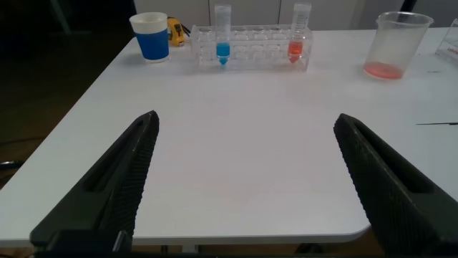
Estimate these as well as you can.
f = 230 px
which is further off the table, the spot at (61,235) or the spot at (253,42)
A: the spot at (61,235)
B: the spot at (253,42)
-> A
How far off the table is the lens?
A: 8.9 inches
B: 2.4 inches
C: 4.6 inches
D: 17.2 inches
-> A
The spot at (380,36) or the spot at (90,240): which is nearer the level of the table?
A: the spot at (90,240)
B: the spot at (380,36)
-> B
